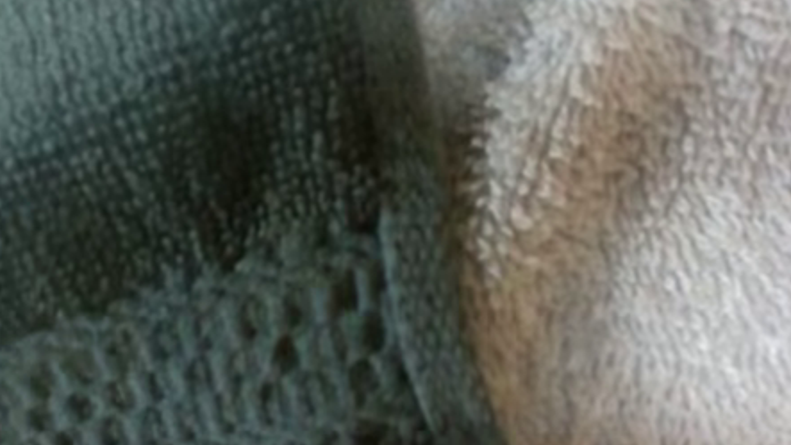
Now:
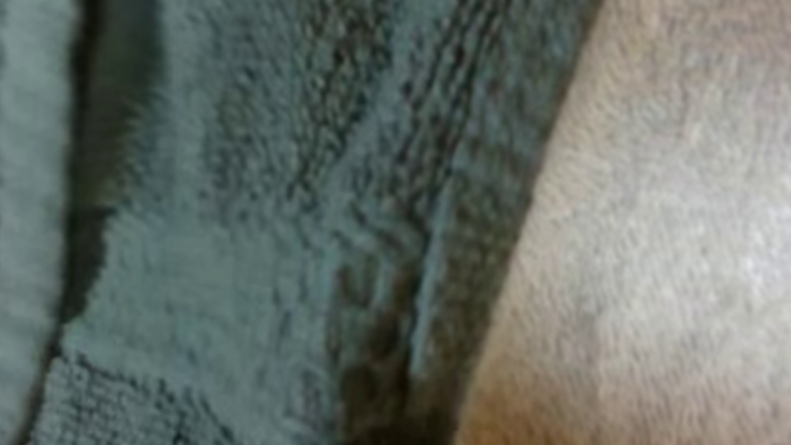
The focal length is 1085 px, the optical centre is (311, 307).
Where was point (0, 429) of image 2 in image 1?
out of view
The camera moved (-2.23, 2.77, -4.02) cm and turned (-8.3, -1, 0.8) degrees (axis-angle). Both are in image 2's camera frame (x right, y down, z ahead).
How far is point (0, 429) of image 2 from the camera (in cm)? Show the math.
In image 1: out of view, so can't triangulate
Depth by eye ~ 15.3 cm
